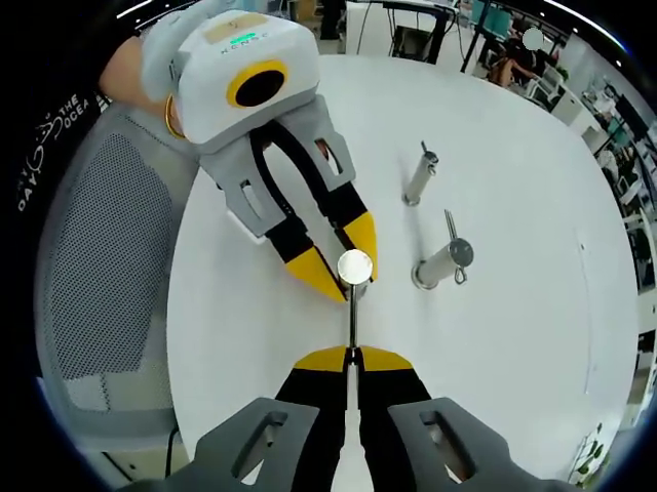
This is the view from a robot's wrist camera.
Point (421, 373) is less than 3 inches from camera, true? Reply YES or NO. NO
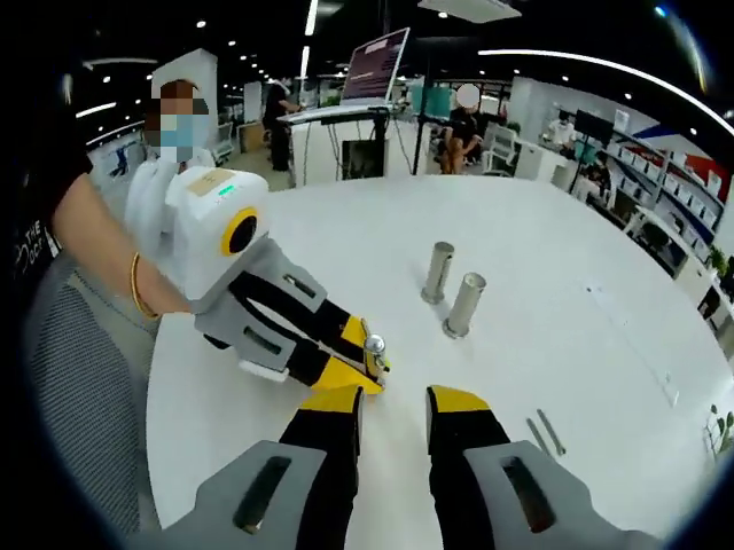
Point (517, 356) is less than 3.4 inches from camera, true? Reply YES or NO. NO
